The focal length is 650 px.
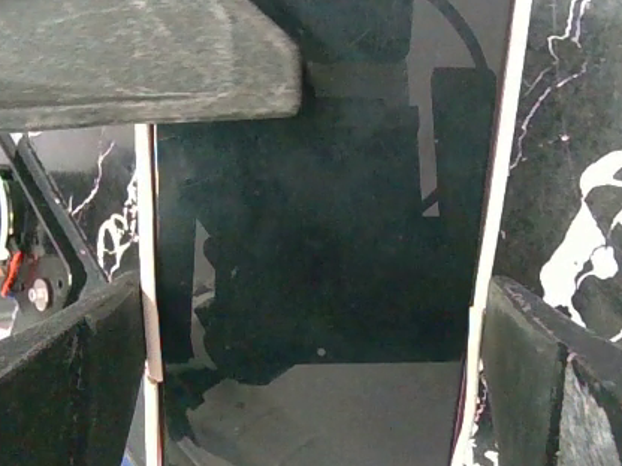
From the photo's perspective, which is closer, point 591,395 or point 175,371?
point 591,395

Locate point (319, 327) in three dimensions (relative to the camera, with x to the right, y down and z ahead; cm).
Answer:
(0.2, 2.0, 13.7)

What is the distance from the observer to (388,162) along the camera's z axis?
0.124 meters

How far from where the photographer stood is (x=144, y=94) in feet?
0.344

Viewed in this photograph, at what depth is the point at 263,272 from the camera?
133mm

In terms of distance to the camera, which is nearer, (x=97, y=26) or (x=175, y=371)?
(x=97, y=26)

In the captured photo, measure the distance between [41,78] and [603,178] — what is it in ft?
0.451

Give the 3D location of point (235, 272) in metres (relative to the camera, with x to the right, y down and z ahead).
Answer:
(-0.015, 0.008, 0.134)

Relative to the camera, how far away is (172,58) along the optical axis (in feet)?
0.341

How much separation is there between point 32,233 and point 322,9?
0.356m

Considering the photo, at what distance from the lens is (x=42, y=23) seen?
3.98 inches

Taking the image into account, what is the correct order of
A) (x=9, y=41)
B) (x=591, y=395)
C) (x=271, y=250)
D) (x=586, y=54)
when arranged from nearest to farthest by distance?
(x=591, y=395) → (x=9, y=41) → (x=271, y=250) → (x=586, y=54)

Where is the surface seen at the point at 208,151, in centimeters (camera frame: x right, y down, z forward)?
(-1.9, -1.6, 12.5)

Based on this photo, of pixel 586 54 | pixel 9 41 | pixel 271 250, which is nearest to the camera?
pixel 9 41

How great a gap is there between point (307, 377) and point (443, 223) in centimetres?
4.4

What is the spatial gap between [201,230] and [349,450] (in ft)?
0.195

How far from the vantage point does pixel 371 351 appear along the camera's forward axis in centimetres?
13.8

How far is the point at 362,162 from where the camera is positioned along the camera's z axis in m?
0.124

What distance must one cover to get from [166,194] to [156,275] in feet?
0.058

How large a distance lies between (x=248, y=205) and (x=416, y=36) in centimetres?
4.5

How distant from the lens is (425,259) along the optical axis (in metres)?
0.131

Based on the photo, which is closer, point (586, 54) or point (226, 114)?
point (226, 114)

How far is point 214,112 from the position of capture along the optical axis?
0.107 m
